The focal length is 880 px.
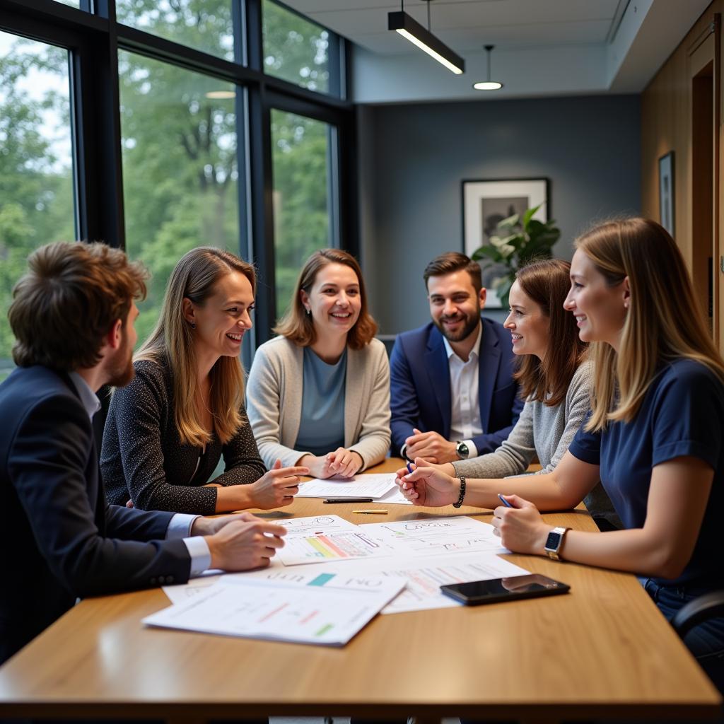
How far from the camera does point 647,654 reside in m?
1.32

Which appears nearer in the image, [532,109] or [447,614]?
[447,614]

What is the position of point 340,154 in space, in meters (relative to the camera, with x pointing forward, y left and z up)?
(6.75, 0.17, 1.59)

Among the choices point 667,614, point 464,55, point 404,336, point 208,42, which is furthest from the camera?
point 464,55

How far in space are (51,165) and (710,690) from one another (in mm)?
3163

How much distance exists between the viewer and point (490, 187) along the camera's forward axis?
7.10 meters

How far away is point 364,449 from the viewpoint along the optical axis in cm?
302

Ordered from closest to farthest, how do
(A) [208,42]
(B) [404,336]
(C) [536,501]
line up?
(C) [536,501]
(B) [404,336]
(A) [208,42]

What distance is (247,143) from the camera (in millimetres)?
5402

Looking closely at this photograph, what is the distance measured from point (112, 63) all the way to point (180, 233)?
3.40 ft

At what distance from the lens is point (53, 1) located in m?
3.41

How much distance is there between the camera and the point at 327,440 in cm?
325

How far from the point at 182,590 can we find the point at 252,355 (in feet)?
12.5

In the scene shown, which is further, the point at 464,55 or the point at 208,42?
the point at 464,55

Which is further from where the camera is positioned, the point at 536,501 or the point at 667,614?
the point at 536,501

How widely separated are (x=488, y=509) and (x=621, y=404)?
55 centimetres

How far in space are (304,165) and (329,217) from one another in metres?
0.65

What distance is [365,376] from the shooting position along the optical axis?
3336mm

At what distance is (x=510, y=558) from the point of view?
1.84 meters

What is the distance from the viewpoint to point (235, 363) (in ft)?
8.57

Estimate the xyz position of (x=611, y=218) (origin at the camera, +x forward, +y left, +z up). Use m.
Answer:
(2.05, -0.58, 0.33)

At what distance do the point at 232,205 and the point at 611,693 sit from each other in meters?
4.43

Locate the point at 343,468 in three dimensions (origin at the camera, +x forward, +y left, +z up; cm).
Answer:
(274, 6, -33)
